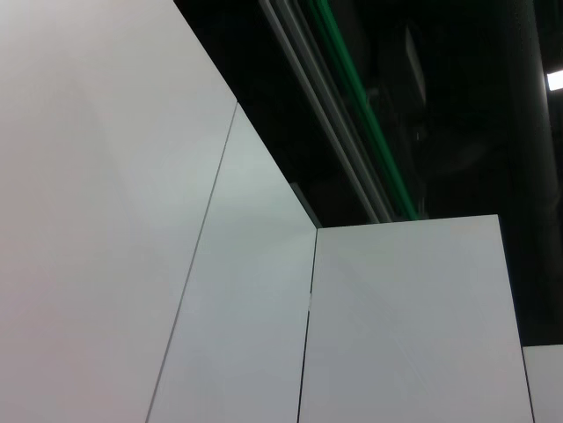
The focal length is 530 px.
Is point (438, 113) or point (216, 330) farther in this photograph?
point (438, 113)

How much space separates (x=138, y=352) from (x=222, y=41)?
1532 mm

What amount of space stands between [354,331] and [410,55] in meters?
1.640

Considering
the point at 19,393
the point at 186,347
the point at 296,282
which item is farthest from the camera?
the point at 296,282

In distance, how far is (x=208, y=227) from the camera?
0.763m

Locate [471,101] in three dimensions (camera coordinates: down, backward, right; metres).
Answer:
(-0.504, -2.430, 0.883)

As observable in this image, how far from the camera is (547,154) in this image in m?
2.632

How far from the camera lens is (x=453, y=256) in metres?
1.049

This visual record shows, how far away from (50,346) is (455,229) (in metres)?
0.834

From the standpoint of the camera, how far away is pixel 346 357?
97.1cm

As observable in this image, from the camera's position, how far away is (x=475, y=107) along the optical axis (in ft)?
8.039

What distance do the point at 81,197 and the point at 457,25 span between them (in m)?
2.030

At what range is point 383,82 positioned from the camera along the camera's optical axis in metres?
2.391

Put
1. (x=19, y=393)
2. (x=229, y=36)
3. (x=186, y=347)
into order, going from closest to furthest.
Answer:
(x=19, y=393) → (x=186, y=347) → (x=229, y=36)

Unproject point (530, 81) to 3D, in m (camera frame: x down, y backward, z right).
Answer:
(-0.570, -2.333, 1.099)

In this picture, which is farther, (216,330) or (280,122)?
(280,122)

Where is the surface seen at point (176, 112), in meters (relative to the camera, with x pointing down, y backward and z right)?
(-0.136, -0.720, -0.133)

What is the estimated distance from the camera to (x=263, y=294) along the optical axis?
0.893m

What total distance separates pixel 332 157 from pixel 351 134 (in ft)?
0.483

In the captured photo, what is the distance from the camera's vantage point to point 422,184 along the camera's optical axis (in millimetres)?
2845

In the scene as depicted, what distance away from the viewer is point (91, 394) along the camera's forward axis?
531mm

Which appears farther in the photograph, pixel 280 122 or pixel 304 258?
pixel 280 122

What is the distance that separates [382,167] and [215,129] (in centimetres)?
187.5
